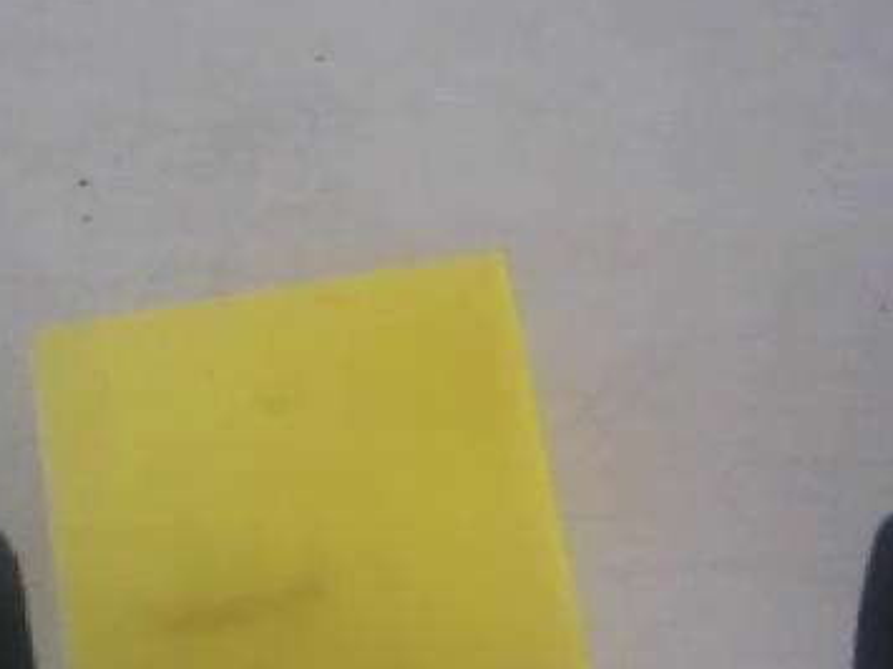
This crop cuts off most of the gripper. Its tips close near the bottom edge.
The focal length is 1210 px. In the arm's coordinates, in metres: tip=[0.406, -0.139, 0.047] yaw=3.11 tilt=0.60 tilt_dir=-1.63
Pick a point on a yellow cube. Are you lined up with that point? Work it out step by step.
Yellow cube: at (308, 534)
Going straight down, the gripper lands at: (423, 662)
Offset right in the picture ≈ -0.014 m
Offset up in the picture ≈ 0.016 m
Picture right, in the arm's axes = (cos(yaw), sin(yaw)) = (cos(3.11), sin(3.11)) = (-1.000, 0.032)
Picture up, in the arm's axes = (-sin(yaw), cos(yaw)) = (-0.032, -1.000)
Move = offset right × picture right + offset up × picture up = -0.014 × (-1.000, 0.032) + 0.016 × (-0.032, -1.000) = (0.013, -0.016) m
New position = tip + move = (0.406, -0.139) + (0.013, -0.016) = (0.419, -0.155) m
Distance to move = √(0.013² + (-0.016)²) = 0.021 m
Lined up (within 0.02 m)? 0.021 ≥ 0.02, so no
